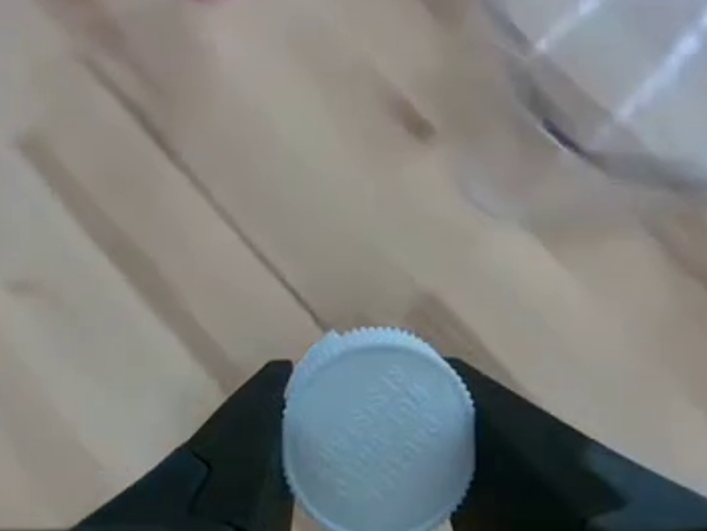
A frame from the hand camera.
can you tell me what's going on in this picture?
a black gripper is holding a round white cap with ridged edges above a light wooden surface, with a clear see-through object in the top right corner.
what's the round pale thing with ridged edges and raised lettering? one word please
cap
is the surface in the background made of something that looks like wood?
yes, the surface has a light wood grain look.
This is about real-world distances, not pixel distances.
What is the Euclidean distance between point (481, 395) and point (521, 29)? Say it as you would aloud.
two hundred twelve millimetres
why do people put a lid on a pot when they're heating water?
a lid traps the heat so the water boils faster.
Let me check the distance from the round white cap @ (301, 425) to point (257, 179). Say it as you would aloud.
one hundred ninety millimetres
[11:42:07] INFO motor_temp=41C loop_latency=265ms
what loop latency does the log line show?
the loop latency is 265 ms.
